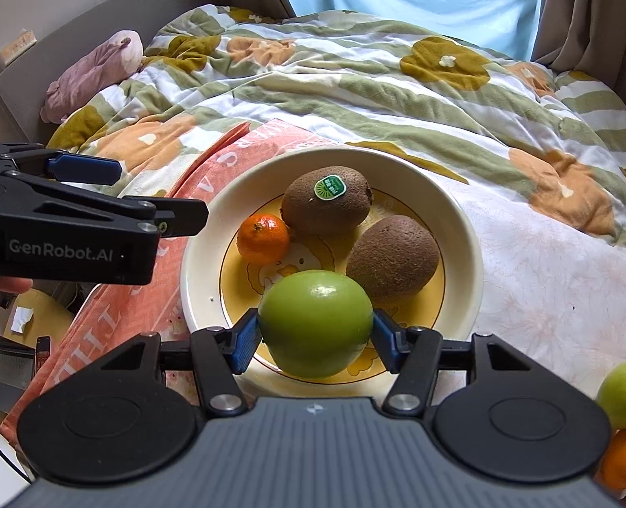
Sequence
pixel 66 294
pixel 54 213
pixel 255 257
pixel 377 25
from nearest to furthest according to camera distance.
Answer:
pixel 54 213
pixel 255 257
pixel 377 25
pixel 66 294

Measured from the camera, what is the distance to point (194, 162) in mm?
266

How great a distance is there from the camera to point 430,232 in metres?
0.217

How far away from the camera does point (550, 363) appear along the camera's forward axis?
159 mm

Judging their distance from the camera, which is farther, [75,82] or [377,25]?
[377,25]

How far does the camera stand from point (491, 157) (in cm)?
48.3

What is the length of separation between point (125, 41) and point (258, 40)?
447 mm

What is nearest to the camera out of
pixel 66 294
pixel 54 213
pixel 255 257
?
pixel 54 213

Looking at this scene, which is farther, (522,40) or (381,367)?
(522,40)

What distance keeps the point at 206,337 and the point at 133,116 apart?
2.744ft

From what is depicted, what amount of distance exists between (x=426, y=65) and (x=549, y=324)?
0.760m

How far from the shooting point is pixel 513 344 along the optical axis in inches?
6.78

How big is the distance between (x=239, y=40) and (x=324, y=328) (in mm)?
1022

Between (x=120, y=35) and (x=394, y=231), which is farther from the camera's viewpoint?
(x=120, y=35)

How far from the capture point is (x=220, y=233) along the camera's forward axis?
22.4cm

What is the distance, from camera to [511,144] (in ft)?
1.732

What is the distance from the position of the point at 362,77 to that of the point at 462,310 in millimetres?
674

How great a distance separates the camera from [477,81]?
0.579 m

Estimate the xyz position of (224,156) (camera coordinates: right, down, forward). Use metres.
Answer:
(-0.090, -0.099, 0.290)

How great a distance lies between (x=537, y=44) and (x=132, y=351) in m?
1.368

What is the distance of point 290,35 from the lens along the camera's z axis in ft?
2.913

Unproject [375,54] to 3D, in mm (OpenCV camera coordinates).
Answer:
(179, -571, 722)

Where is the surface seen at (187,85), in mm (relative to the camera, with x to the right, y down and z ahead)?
(-375, -500, 747)
